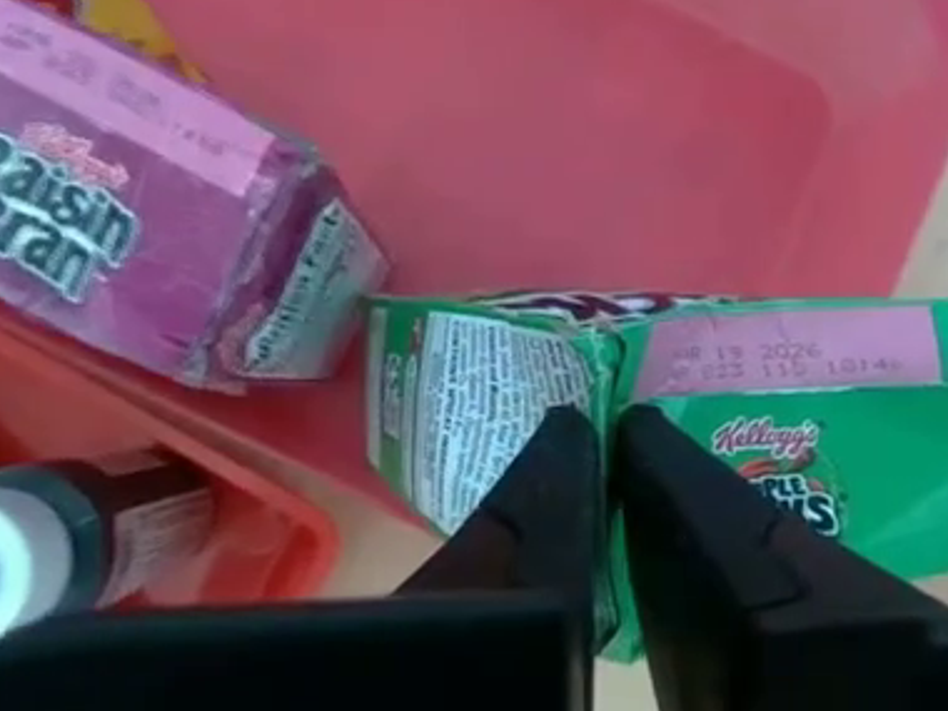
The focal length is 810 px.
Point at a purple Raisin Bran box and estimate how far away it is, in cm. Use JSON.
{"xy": [28, 158], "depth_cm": 12.3}
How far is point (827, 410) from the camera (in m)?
0.116
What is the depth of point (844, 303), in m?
0.122
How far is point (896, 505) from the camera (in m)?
0.117
